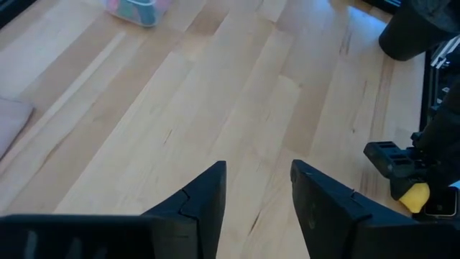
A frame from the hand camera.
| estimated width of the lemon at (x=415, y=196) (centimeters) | 4 |
